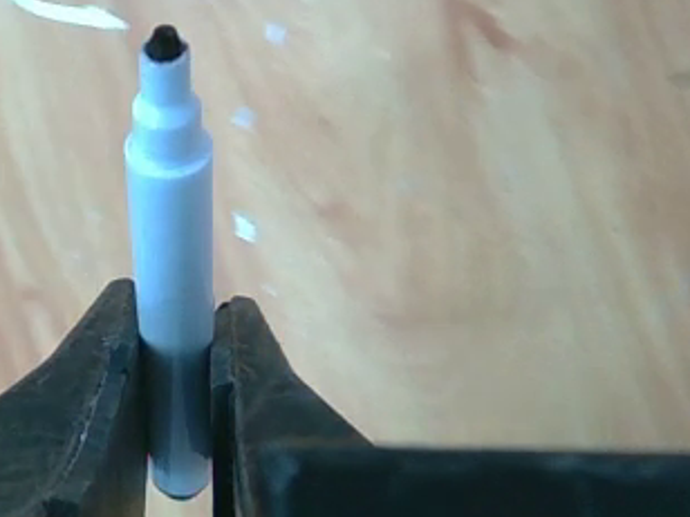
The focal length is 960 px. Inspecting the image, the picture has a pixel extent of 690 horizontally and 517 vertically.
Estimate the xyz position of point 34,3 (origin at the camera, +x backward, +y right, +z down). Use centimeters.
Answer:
(-23.3, -7.9, -6.5)

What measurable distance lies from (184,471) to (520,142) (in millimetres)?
116

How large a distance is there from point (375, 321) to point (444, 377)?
0.066 feet

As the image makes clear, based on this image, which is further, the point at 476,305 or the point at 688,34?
the point at 476,305

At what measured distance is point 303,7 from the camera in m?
0.219

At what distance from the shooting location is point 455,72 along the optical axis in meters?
0.215

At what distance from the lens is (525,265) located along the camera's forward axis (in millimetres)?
220

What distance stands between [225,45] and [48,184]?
60 millimetres

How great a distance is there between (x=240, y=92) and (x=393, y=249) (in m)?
0.051

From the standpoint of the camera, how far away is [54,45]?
234 millimetres

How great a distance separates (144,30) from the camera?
0.748ft

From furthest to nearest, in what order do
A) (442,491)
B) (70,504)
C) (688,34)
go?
(688,34) > (70,504) > (442,491)

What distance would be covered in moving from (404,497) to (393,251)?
7.56 inches

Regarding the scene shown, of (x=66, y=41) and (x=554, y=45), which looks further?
(x=66, y=41)

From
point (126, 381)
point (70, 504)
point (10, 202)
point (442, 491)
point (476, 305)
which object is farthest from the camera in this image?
point (10, 202)

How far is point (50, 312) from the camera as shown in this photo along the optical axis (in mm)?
248

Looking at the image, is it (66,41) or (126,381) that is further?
(66,41)

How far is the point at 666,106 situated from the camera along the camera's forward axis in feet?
0.681

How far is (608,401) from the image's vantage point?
22.2 centimetres

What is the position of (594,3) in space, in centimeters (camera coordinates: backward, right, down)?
(-20.6, 5.2, -5.4)

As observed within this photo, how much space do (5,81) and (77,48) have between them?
0.023 metres

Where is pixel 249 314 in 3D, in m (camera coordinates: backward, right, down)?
(-0.129, -0.013, 0.007)

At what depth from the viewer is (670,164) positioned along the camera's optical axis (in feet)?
0.688
